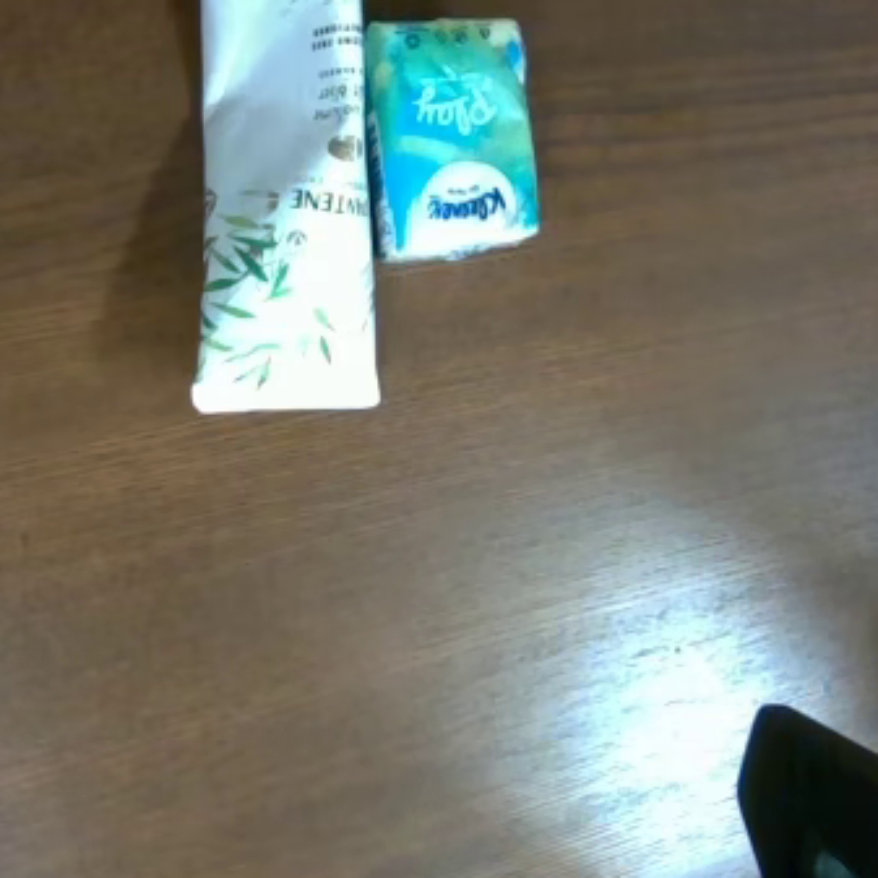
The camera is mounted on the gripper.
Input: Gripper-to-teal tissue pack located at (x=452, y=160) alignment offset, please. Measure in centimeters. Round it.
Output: Relative to where the gripper currently aims, the teal tissue pack located at (x=452, y=160) lies 4 centimeters to the right and 4 centimeters up.
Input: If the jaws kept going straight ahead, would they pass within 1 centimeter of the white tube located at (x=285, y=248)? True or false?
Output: False
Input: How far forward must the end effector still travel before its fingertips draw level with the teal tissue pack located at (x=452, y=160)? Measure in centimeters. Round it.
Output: Moving straight along its axis, the tool tip reaches the level of the teal tissue pack located at (x=452, y=160) after 23 centimeters.
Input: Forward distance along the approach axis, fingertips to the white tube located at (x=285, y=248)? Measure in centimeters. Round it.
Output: Only counting the approach direction, the white tube located at (x=285, y=248) is forward of the fingertip plane by 19 centimeters.
